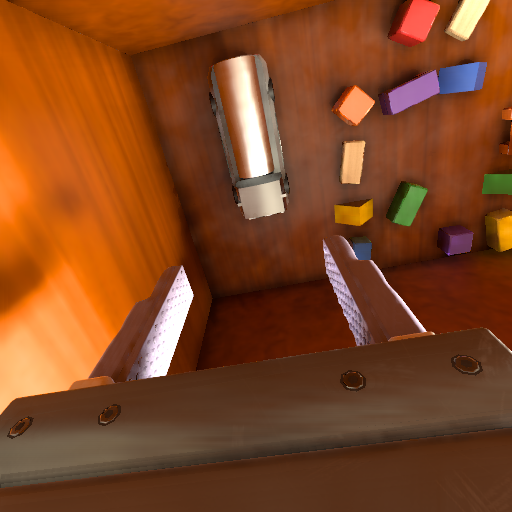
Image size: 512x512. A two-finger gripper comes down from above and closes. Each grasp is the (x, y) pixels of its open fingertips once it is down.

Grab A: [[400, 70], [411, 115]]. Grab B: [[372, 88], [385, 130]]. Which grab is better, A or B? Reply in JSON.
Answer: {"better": "A", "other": "blocked"}

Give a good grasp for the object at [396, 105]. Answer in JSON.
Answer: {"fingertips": [[400, 73], [408, 113]]}

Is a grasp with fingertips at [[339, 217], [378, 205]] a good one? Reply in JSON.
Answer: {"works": false, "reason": "slips"}

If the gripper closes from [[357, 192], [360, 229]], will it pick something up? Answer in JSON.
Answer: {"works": true}

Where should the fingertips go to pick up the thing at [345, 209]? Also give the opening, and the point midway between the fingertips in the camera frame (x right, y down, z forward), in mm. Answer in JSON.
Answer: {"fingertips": [[354, 195], [355, 227]], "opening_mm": 54, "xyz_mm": [156, -69, 456]}

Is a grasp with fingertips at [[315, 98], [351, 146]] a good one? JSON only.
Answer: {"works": false, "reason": "slips"}

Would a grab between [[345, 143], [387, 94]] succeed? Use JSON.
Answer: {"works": false, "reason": "slips"}

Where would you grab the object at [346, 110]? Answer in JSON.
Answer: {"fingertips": [[333, 92], [366, 119]]}

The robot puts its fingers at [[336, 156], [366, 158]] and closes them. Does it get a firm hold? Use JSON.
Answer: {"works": true}

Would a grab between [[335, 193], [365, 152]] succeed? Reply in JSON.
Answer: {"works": false, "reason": "slips"}

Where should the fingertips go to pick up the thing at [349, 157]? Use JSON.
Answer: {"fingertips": [[332, 162], [369, 161]]}

